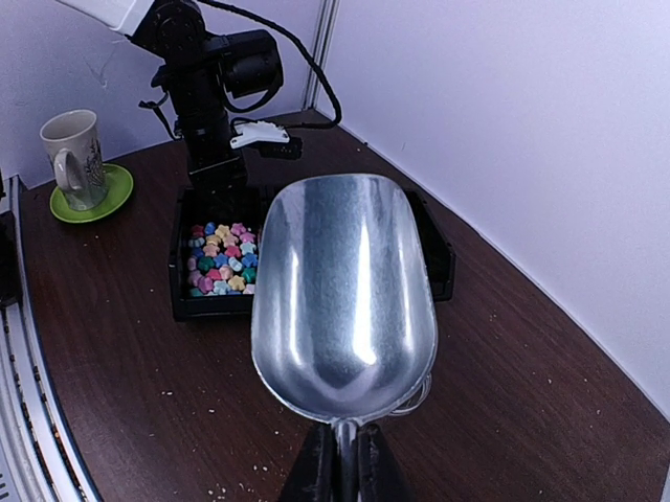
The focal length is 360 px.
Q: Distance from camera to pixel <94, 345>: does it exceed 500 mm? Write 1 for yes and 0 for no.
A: 0
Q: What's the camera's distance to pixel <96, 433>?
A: 27.5 cm
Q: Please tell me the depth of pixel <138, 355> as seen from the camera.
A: 35.0 cm
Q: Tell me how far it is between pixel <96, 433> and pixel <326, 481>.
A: 35.8 cm
